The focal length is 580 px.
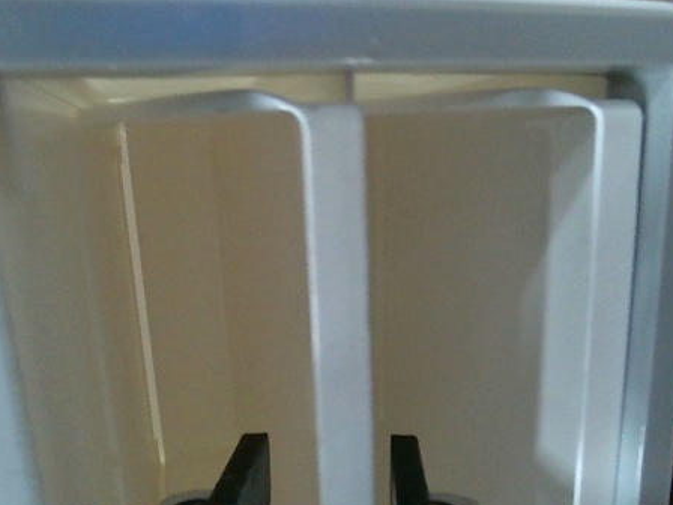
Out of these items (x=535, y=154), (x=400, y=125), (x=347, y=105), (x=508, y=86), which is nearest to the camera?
(x=347, y=105)

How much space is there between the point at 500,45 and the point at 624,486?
114 mm

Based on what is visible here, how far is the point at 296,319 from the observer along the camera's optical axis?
120 mm

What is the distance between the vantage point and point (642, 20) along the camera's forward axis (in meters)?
0.118

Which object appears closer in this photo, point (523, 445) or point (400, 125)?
point (523, 445)

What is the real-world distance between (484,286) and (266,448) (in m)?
0.099

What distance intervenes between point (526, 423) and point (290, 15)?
0.474 ft

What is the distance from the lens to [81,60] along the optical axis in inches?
3.64

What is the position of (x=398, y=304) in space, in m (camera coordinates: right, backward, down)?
(0.030, -0.279, 0.025)

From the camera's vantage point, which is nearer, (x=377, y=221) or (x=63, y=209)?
(x=63, y=209)

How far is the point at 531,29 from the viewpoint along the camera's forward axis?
0.366 feet

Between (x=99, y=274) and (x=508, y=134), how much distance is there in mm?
129

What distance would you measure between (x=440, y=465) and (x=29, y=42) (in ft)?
0.817

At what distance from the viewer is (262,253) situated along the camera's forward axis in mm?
219

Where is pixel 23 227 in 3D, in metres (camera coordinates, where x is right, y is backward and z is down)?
(-0.057, -0.108, -0.004)

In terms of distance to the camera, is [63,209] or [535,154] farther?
[535,154]

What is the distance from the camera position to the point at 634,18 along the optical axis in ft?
0.385

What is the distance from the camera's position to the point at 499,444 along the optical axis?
8.55 inches

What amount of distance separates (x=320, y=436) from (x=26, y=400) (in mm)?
56

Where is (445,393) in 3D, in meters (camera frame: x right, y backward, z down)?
(0.049, -0.258, 0.063)

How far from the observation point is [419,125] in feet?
0.751

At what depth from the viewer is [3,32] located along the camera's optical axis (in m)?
0.089

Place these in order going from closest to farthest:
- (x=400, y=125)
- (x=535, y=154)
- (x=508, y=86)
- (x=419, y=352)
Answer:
(x=508, y=86), (x=535, y=154), (x=400, y=125), (x=419, y=352)
